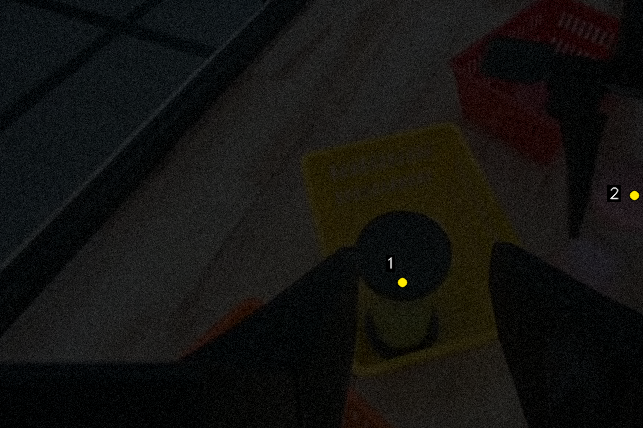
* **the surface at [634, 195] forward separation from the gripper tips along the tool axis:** 5 in
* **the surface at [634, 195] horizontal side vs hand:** right
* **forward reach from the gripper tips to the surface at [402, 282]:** 4 in
